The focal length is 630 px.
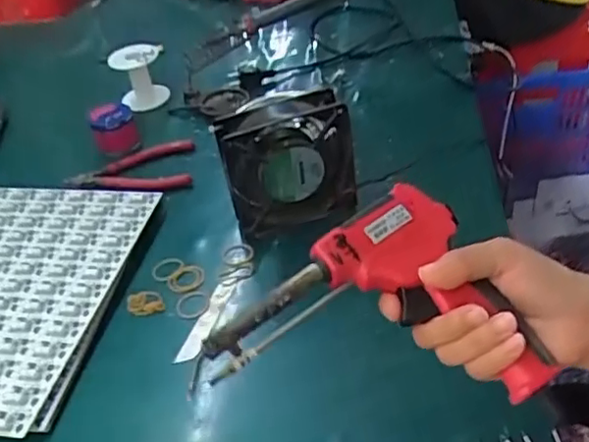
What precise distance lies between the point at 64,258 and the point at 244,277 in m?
0.18

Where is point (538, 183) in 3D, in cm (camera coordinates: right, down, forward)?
(56.7, -8.8, 145.6)

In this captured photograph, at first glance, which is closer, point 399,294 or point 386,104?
point 399,294

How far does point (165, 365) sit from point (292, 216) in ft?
0.60

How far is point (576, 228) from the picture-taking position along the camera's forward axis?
4.812 ft

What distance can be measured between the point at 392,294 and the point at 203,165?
395 mm

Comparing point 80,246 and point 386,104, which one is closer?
point 80,246

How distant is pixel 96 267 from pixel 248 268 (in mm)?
141

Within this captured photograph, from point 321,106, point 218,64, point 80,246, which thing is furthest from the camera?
point 218,64

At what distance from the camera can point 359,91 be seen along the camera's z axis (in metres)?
0.77

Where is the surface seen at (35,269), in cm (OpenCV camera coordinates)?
(-24.5, 4.6, 60.0)

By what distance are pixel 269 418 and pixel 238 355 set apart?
0.12 m

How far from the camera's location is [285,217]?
605mm

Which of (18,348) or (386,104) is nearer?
(18,348)

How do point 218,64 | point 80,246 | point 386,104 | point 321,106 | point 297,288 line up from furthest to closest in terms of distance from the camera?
point 218,64 > point 386,104 > point 80,246 > point 321,106 > point 297,288

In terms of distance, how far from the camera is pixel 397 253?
38.5 centimetres

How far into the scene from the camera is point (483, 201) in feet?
2.23

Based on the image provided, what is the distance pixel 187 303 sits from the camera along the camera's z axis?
0.56 m

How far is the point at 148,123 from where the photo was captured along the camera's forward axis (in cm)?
83.3

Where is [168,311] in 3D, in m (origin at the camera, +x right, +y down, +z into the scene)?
(-0.112, 0.080, 0.559)

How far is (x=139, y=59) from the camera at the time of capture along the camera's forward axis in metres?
0.84

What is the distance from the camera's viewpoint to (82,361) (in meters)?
0.52

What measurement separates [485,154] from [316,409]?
0.35 m
